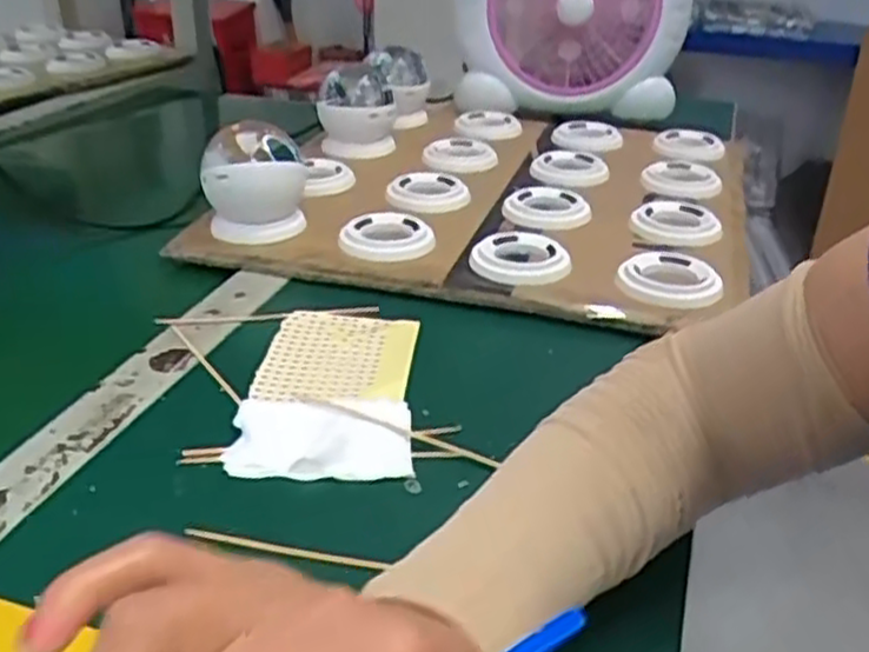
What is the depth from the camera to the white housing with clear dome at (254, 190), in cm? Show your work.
Opposite edges: (253, 120), (253, 245)
True span parallel to the image plane ≈ 9.7 cm
Apparent span = 245 − 120 = 125 px
Focal length ≈ 860 px
Depth = focal length × true span ÷ apparent span = 860 × 9.7 ÷ 125 = 66.7 cm
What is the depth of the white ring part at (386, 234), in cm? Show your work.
Opposite edges: (337, 237), (435, 237)
True span parallel to the image plane ≈ 7.6 cm
Apparent span = 435 − 337 = 98 px
Depth = focal length × true span ÷ apparent span = 860 × 7.6 ÷ 98 = 66.7 cm
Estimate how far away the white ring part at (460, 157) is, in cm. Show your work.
Opposite edges: (422, 153), (497, 158)
True span parallel to the image plane ≈ 7.6 cm
Apparent span = √((497 − 422)² + (158 − 153)²) = 75 px
Depth = focal length × true span ÷ apparent span = 860 × 7.6 ÷ 75 = 87.1 cm
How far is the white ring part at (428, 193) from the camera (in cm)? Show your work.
Opposite edges: (385, 192), (470, 192)
True span parallel to the image plane ≈ 7.4 cm
Apparent span = 470 − 385 = 85 px
Depth = focal length × true span ÷ apparent span = 860 × 7.4 ÷ 85 = 74.9 cm
